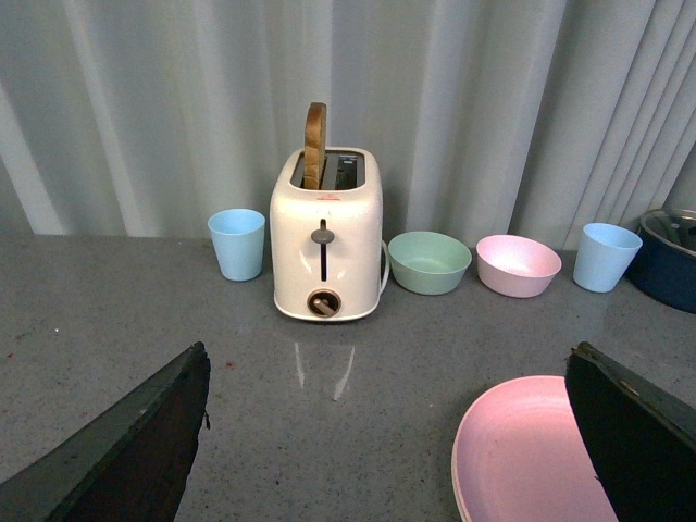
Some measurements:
> Is it more than 50 centimetres from the camera to point <513, 213>?
Yes.
> Check whether the distance from the camera to point <619, 132> is below 100 centimetres.
Yes.
> I'd like the distance from the camera to point <193, 500>. Round it.
The camera is 35 centimetres from point <193, 500>.
> Report the depth value at point <609, 184>. Round it.
About 67 centimetres from the camera.
> Estimate the camera's range to point <476, 302>. Round it.
Somewhere near 60 centimetres.
> Which has the larger depth value, point <157, 179> or point <21, 434>?
Point <157, 179>, it's more distant.
